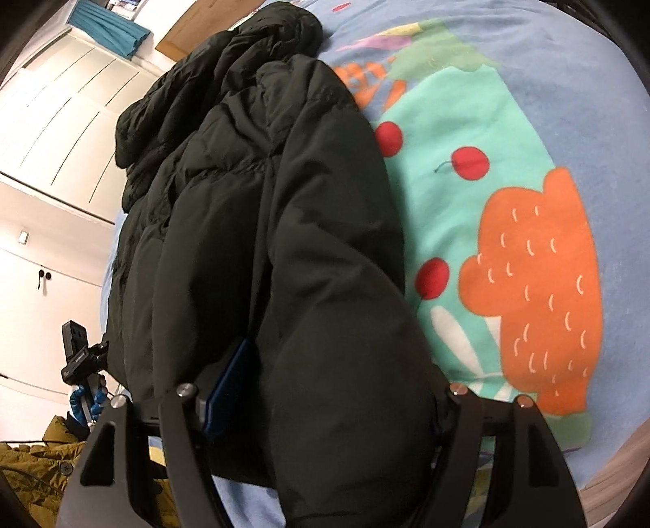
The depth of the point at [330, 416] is 2.6 inches.
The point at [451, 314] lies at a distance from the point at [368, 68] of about 8.1 inches.
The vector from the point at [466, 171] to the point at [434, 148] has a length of 0.9 inches.
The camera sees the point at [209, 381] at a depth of 3.1 inches.
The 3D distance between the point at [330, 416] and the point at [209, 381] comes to 1.8 inches.
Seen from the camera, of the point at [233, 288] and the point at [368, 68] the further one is the point at [368, 68].
